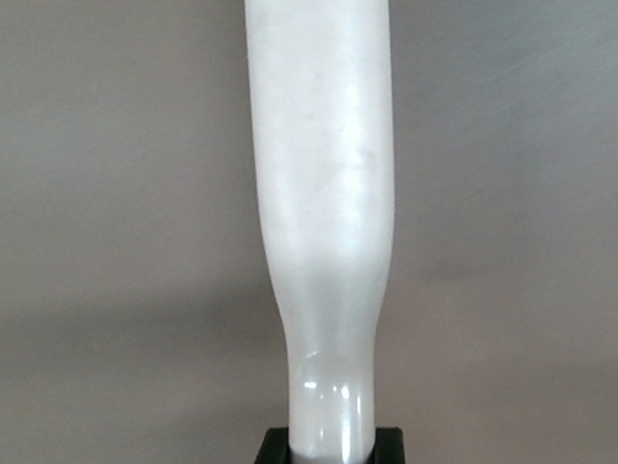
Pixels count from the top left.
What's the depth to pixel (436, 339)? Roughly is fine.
I'd estimate 9 in.
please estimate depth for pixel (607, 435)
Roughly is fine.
Somewhere near 9 in.
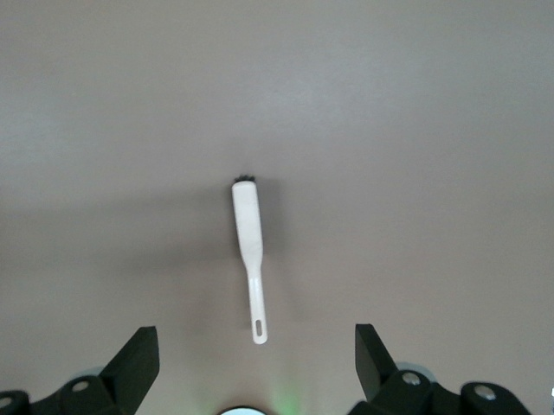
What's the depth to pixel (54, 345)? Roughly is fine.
I'd estimate 26 in.
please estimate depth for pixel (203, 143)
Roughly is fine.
Somewhere near 22 in.
